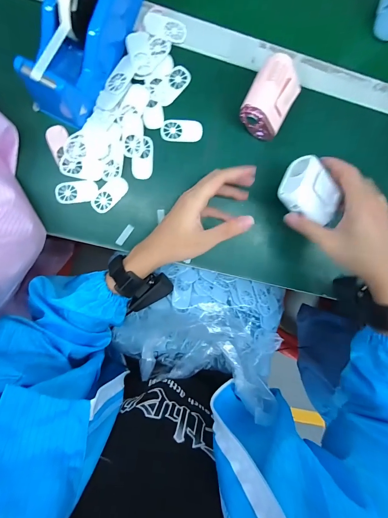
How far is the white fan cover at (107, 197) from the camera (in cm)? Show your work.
Endpoints: (124, 179), (94, 210)
Real size ~ 6.2 cm
Size in the image = sqrt((124 - 94)**2 + (210 - 179)**2) = 43 px
Focal length ~ 280 px
Distance = focal length * real size / size in the image = 280 * 6.2 / 43 = 40.4 cm
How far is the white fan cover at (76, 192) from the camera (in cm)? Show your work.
Endpoints: (55, 194), (98, 189)
Real size ~ 6.3 cm
Size in the image = sqrt((98 - 55)**2 + (194 - 189)**2) = 43 px
Distance = focal length * real size / size in the image = 280 * 6.3 / 43 = 41.0 cm
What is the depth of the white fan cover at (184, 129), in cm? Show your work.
Endpoints: (159, 130), (203, 132)
Real size ~ 6.2 cm
Size in the image = sqrt((203 - 159)**2 + (132 - 130)**2) = 44 px
Distance = focal length * real size / size in the image = 280 * 6.2 / 44 = 39.5 cm
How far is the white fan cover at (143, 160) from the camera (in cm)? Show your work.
Endpoints: (144, 136), (143, 179)
Real size ~ 6.2 cm
Size in the image = sqrt((144 - 143)**2 + (179 - 136)**2) = 43 px
Distance = focal length * real size / size in the image = 280 * 6.2 / 43 = 40.4 cm
